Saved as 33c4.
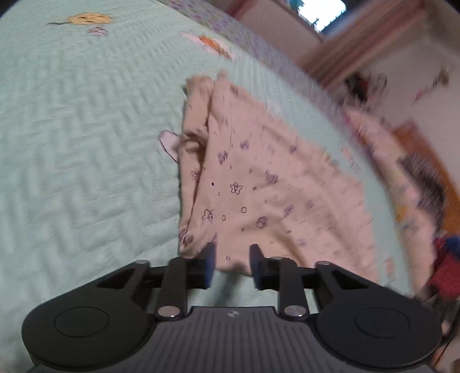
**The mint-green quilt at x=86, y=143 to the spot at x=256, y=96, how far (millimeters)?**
367 millimeters.

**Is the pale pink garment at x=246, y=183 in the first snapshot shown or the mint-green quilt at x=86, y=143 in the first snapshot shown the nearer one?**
The mint-green quilt.

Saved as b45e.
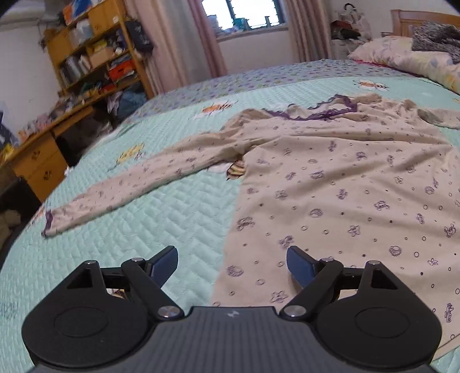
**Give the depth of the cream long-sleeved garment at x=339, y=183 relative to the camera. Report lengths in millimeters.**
220 millimeters.

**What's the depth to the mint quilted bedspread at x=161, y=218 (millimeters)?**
244 millimeters.

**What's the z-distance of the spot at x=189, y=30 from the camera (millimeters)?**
1768 millimeters.

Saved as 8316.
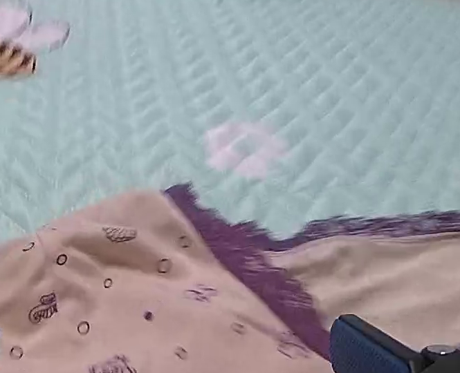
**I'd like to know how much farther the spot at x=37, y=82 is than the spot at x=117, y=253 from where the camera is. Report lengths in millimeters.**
122 millimeters.

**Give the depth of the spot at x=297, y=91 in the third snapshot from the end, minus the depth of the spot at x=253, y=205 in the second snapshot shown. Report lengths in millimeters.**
546 millimeters.

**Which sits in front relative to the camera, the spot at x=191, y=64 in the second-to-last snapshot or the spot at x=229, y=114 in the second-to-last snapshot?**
The spot at x=229, y=114 in the second-to-last snapshot.

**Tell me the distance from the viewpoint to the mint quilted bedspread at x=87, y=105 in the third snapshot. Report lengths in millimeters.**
321 millimeters.

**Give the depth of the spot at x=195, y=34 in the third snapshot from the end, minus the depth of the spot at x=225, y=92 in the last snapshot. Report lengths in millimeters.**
91 millimeters.

